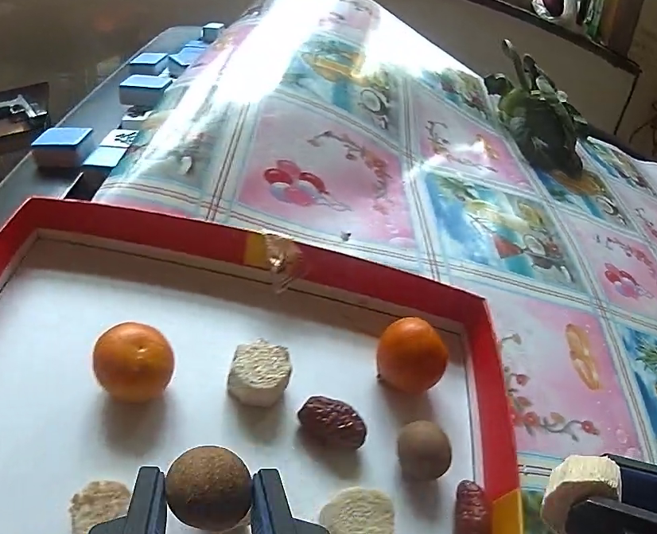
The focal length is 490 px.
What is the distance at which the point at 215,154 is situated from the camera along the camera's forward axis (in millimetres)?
329

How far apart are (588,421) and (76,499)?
10.86 inches

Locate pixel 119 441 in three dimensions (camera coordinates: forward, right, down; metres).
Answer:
(0.174, -0.082, 0.069)

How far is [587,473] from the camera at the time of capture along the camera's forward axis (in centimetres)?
13.5

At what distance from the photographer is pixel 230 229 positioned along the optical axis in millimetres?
251

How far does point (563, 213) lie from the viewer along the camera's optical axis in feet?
1.471

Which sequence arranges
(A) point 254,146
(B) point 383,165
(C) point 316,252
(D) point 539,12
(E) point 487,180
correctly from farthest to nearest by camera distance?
1. (D) point 539,12
2. (E) point 487,180
3. (B) point 383,165
4. (A) point 254,146
5. (C) point 316,252

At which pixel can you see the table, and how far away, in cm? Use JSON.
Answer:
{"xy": [610, 343], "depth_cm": 32.0}

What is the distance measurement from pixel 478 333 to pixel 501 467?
8.1 cm

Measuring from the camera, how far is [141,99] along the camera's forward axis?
389mm

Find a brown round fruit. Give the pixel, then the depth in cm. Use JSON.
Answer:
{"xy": [208, 488], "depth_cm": 10.1}

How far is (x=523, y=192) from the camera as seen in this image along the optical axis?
455mm

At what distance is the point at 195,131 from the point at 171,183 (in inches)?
2.24

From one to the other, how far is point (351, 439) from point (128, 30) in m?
1.353

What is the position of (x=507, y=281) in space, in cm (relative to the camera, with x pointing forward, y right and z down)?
(33.7, 12.9, 0.5)

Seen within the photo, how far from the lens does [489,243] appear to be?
0.365 m

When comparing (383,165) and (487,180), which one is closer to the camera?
(383,165)

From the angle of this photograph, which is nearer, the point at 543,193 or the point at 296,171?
the point at 296,171

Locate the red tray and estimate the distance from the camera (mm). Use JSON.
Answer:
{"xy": [499, 407], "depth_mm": 218}

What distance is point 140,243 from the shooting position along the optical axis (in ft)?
0.835
